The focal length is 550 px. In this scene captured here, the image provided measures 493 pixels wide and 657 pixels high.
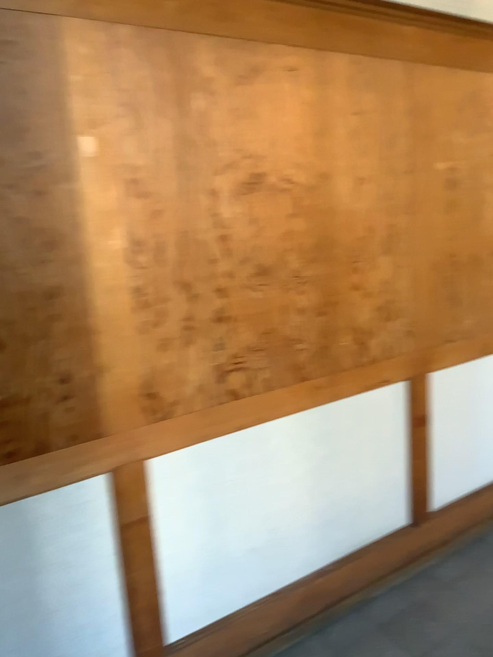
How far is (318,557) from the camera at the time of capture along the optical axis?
6.97 ft

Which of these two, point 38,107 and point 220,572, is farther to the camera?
point 220,572

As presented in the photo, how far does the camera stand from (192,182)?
63.5 inches

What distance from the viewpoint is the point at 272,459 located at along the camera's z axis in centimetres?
194

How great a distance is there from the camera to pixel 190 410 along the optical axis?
67.3 inches

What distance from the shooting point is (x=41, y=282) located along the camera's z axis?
1.40 metres

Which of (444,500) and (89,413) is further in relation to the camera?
(444,500)

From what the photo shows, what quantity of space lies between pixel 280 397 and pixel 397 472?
777 mm

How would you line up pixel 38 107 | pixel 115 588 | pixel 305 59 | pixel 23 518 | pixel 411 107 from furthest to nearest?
pixel 411 107 > pixel 305 59 > pixel 115 588 > pixel 23 518 > pixel 38 107

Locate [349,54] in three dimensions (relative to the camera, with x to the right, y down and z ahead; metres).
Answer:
(0.36, -0.92, 1.88)

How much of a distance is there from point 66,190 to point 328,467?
4.52ft

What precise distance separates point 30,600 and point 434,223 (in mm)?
1931

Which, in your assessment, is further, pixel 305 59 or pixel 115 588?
pixel 305 59

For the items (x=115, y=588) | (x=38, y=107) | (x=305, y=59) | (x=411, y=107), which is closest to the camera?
(x=38, y=107)

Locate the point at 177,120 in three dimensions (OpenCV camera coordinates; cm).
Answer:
(-19, -57, 156)

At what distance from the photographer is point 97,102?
1.43m

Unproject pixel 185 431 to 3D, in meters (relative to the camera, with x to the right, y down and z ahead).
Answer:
(-0.19, 0.34, 1.71)

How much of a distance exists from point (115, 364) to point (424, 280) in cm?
132

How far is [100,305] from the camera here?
1.50 metres

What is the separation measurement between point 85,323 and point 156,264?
0.87 feet

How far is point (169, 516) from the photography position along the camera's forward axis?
1.74 m

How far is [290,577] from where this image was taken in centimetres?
206

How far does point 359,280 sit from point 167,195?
2.69 feet
